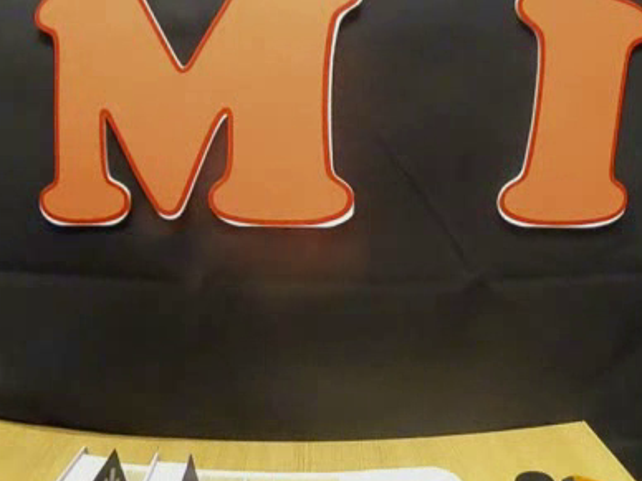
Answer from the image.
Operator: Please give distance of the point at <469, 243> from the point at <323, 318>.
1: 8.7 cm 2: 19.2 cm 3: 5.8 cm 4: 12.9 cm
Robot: 2
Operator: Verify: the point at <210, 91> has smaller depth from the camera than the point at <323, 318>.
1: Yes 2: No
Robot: 1
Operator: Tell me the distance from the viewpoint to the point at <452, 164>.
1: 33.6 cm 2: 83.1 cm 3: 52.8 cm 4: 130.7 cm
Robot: 3
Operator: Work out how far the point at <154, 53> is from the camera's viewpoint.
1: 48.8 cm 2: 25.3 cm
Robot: 1
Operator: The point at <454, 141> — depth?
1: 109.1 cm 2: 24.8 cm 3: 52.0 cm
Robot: 3
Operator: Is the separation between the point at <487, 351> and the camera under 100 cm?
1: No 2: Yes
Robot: 2
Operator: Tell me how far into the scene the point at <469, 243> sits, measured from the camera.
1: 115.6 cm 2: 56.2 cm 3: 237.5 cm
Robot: 2
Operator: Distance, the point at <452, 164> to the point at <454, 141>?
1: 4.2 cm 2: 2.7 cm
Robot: 2
